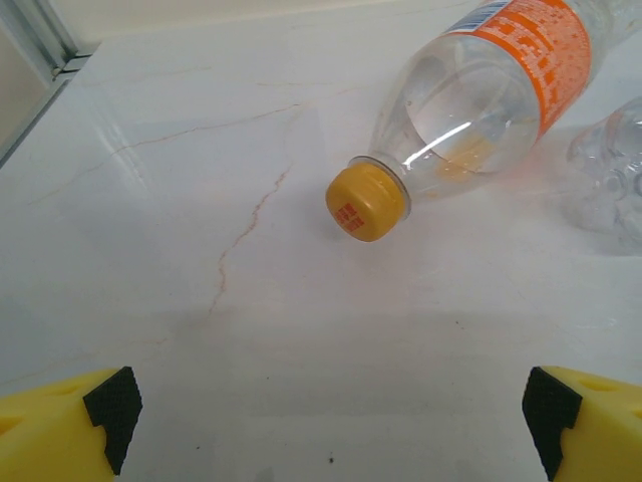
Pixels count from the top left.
If the photo were rotated 360 degrees, which side would the orange-labelled bottle @ [482, 100] end up on, right or left? Answer: Right
From the camera's view, which side of the orange-labelled bottle @ [482, 100] faces away from the yellow cap @ [366, 201], left or right, so a sideways reach there won't hit the yellow cap @ [366, 201]? Answer: Right
Does a band rising from the image's bottom edge touch the orange-labelled bottle @ [482, 100] before it touches the yellow cap @ [366, 201]? Answer: No
Turn the image upside down: which of the orange-labelled bottle @ [482, 100] or the yellow cap @ [366, 201] would now appear higher? Answer: The yellow cap
